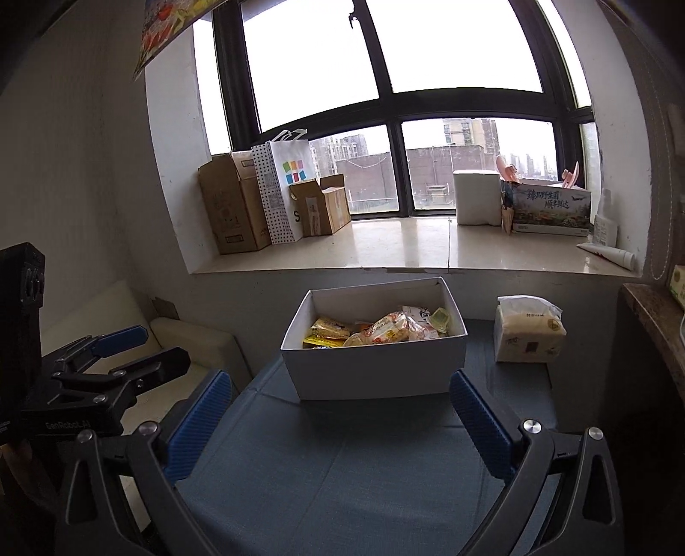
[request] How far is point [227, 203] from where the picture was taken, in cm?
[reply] 91.4 cm
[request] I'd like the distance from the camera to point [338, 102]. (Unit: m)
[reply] 0.934 m
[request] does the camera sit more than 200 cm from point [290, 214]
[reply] No
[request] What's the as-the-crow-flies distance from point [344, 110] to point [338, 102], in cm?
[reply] 7.8 cm
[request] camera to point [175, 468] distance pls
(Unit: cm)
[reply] 6.0 cm
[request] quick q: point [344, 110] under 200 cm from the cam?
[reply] Yes
